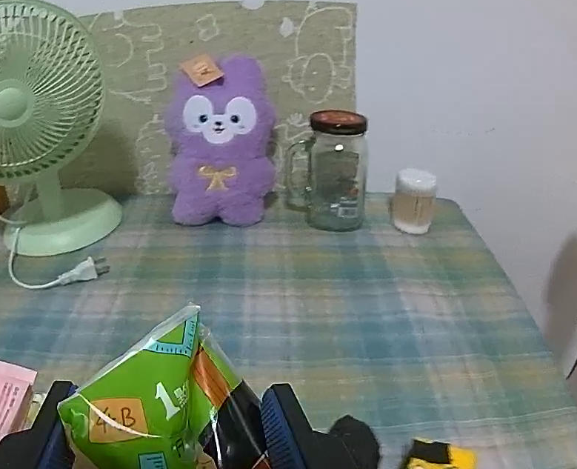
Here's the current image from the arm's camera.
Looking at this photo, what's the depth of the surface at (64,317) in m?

0.415

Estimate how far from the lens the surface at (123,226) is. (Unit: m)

0.584

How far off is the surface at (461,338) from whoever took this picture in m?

0.416

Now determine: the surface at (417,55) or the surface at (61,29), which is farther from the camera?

surface at (417,55)

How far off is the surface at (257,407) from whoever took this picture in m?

0.119

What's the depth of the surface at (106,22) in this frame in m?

0.546

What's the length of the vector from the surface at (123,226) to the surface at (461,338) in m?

0.440

